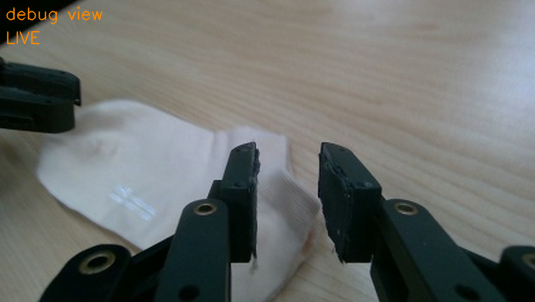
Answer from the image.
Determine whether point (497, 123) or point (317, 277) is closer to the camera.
point (317, 277)
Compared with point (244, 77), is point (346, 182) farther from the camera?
no
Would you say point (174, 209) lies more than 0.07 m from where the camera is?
yes
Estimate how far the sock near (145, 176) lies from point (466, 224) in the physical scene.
about 0.178 m
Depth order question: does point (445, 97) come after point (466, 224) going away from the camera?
yes
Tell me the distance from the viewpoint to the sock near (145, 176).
about 0.176 m
